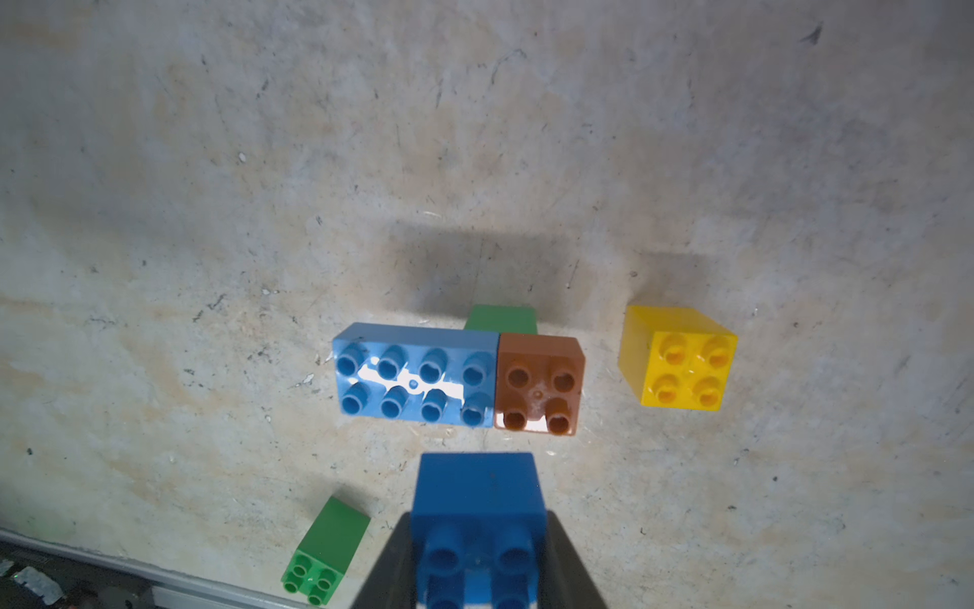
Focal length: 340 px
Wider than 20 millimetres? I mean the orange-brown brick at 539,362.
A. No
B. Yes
B. Yes
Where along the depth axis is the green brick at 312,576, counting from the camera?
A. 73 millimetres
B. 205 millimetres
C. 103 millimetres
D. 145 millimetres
B. 205 millimetres
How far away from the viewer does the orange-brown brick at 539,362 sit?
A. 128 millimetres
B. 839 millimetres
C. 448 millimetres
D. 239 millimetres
A. 128 millimetres
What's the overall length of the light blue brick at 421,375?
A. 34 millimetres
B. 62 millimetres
B. 62 millimetres
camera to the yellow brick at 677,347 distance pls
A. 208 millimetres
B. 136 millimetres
B. 136 millimetres
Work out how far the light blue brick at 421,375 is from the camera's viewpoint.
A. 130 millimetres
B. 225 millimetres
A. 130 millimetres
